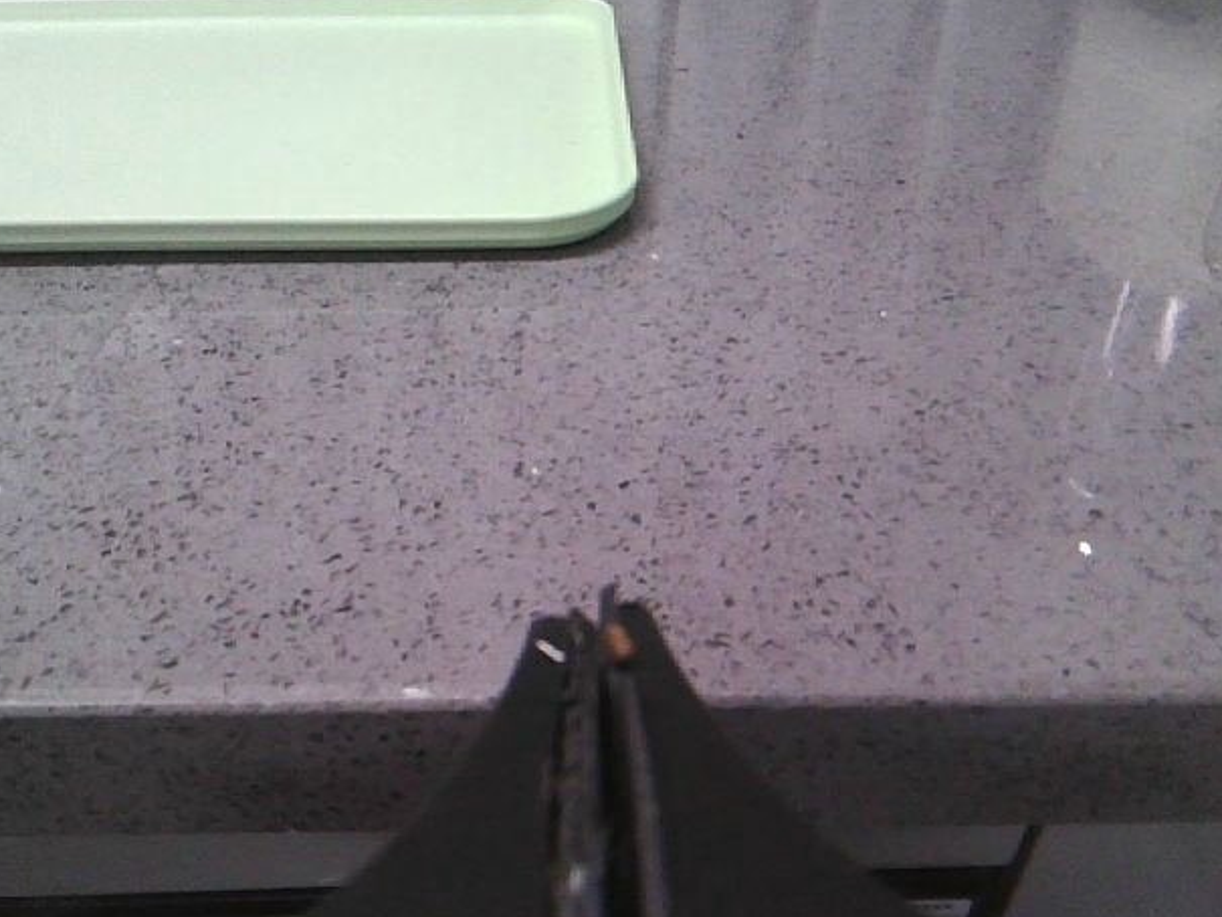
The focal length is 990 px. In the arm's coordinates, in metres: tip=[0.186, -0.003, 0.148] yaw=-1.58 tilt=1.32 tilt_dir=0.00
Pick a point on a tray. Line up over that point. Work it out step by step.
Tray: at (162, 122)
Going straight down, the gripper lands at: (613, 903)
Offset right in the picture: about -0.165 m
Offset up in the picture: about 0.303 m
Picture right, in the arm's axes = (cos(yaw), sin(yaw)) = (cos(-1.58), sin(-1.58)) = (-0.009, -1.000)
Picture up, in the arm's axes = (-sin(yaw), cos(yaw)) = (1.000, -0.009)
Move = offset right * picture right + offset up * picture up = -0.165 * (-0.009, -1.000) + 0.303 * (1.000, -0.009) = (0.304, 0.162) m
Goal = tip + move = (0.186, -0.003) + (0.304, 0.162) = (0.490, 0.159) m
Length of the move = sqrt(0.304^2 + 0.162^2) = 0.344 m
Lined up already (within 0.02 m)? 0.344 >= 0.02, so no
